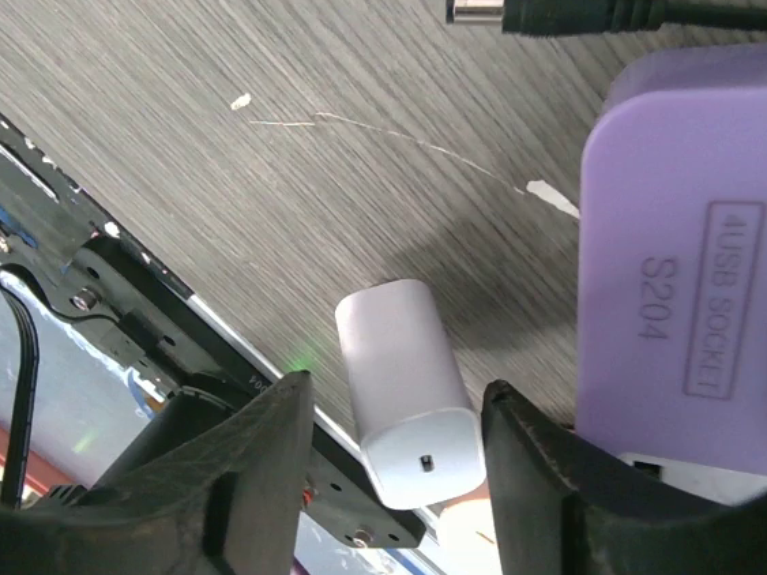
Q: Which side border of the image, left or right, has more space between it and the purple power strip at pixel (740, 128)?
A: Left.
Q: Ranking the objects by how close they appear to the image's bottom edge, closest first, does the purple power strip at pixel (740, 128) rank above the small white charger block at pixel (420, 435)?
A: No.
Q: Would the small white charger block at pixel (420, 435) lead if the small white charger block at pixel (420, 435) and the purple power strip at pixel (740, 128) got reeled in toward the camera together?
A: No.
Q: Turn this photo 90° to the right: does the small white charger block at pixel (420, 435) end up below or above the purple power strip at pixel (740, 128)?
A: Above.
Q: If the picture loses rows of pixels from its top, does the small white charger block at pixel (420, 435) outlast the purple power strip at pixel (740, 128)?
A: Yes.
